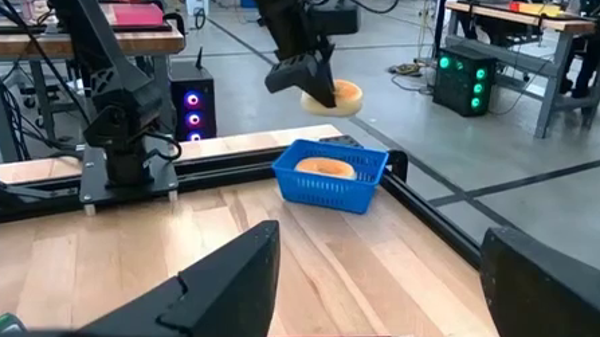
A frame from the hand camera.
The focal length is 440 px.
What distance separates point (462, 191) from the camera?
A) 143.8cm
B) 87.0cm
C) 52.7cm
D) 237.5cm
D)
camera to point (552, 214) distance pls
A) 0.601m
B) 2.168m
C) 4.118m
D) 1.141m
B)
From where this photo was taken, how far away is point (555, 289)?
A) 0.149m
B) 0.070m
B)
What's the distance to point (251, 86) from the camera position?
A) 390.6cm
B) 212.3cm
A)
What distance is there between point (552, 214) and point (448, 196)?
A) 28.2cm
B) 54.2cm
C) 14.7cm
B)
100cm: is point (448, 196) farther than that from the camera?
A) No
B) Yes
B)
